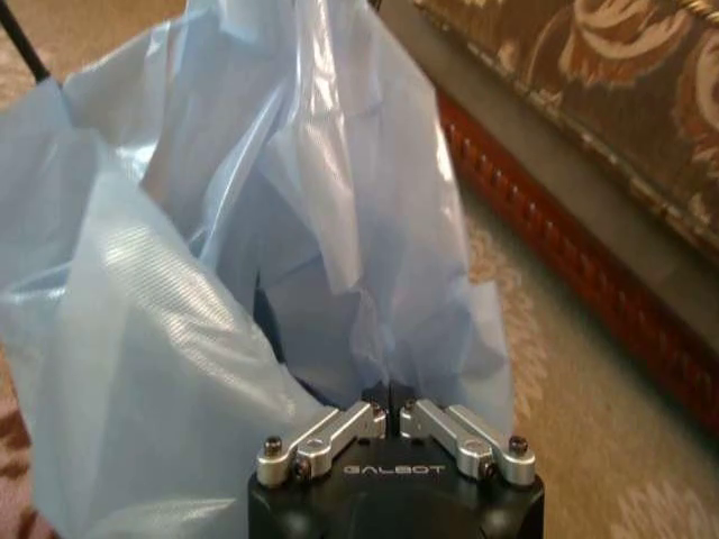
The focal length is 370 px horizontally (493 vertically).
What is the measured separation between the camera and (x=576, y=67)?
53.4 centimetres

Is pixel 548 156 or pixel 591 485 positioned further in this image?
pixel 548 156

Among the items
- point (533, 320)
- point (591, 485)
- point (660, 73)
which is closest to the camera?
point (660, 73)

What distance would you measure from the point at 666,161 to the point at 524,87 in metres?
0.212

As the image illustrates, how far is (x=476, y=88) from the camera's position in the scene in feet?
2.321

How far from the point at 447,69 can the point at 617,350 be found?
57.3 cm

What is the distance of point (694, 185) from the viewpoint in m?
0.490

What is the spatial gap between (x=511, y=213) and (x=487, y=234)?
0.119 meters

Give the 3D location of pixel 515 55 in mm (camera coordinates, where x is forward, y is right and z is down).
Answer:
(577, 241, -264)

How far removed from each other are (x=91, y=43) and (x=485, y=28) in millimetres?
684

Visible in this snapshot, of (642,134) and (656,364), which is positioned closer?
(642,134)

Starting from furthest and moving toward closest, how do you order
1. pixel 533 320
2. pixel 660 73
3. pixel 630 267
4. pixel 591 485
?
pixel 533 320 > pixel 630 267 > pixel 591 485 > pixel 660 73

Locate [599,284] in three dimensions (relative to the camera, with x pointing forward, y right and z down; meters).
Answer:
(0.660, 0.429, 0.010)

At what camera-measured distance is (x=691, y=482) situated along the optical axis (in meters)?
0.644

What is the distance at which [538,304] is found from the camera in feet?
2.518

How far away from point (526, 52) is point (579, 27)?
7.2 centimetres

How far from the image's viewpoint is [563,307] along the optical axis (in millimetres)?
794

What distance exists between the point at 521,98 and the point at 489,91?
62mm

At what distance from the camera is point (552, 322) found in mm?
749

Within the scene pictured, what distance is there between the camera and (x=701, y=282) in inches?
22.98

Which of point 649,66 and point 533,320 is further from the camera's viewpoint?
point 533,320

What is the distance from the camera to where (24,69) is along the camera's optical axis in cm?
54.8

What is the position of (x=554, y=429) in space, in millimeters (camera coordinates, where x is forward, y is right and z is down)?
(594, 312, 186)
